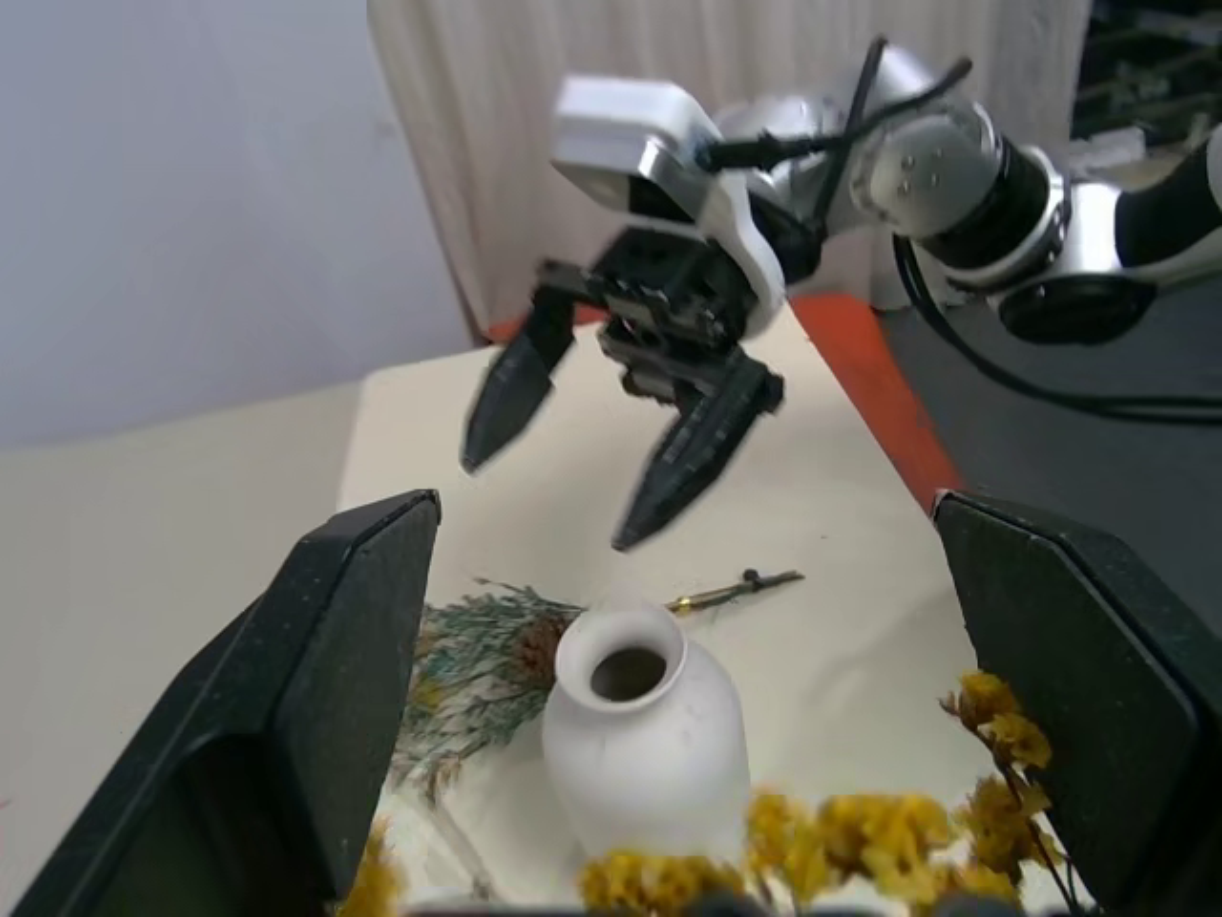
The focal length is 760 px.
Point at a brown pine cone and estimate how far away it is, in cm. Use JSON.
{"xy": [541, 639], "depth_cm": 39.6}
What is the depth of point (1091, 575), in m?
0.07
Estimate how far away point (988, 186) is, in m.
0.31
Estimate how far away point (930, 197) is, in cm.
31.1
